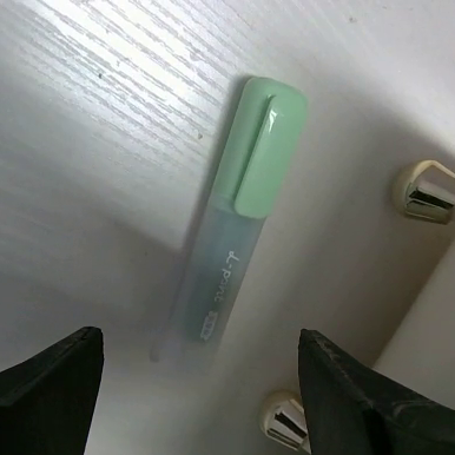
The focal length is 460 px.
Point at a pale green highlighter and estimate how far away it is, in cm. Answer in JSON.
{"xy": [272, 111], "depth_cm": 15.1}
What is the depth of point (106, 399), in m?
0.197
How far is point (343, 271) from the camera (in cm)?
21.8
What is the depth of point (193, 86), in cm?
15.1
